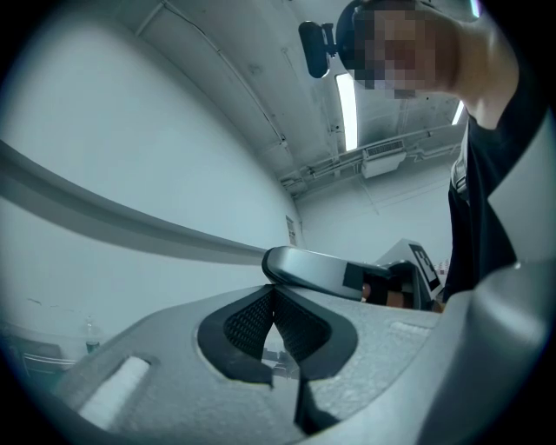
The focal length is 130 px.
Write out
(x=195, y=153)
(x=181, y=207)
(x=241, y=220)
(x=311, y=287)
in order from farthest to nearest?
(x=241, y=220)
(x=195, y=153)
(x=181, y=207)
(x=311, y=287)

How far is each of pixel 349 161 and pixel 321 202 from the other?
113.4 cm

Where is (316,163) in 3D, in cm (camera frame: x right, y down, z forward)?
(80.1, -105.5, 233.2)

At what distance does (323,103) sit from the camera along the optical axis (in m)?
1.410

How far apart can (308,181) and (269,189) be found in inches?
53.70

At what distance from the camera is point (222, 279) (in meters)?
0.962

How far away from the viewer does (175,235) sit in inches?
28.77

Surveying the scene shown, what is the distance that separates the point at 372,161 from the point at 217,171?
2.758m

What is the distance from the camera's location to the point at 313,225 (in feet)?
9.919

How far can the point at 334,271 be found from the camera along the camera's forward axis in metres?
0.085

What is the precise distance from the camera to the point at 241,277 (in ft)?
3.767

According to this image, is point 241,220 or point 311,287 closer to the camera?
point 311,287

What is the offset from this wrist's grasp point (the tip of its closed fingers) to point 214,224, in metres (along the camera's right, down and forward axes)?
(-0.437, -0.014, 0.775)

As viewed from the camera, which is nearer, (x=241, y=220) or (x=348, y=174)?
(x=241, y=220)

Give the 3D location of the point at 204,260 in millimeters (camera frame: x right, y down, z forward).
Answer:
(-516, 305, 880)

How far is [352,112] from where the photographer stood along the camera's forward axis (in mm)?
1250

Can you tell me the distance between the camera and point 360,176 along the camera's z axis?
9.138 ft

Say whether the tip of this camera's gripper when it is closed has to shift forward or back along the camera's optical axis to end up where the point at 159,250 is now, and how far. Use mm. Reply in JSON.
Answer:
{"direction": "forward", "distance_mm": 498}

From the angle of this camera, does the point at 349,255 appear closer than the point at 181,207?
No

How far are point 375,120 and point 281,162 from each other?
210.7 cm

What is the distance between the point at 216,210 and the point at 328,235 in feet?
8.200

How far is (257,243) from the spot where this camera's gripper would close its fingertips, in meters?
1.235

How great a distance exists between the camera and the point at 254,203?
149.1cm

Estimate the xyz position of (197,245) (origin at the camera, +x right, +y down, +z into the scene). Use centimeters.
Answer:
(-55.9, 19.3, 86.7)

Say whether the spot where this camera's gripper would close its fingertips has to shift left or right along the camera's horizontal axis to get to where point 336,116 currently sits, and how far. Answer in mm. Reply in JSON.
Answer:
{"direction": "right", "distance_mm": 1056}

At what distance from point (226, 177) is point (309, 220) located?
93.15 inches

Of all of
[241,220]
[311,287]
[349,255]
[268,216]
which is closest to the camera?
[311,287]
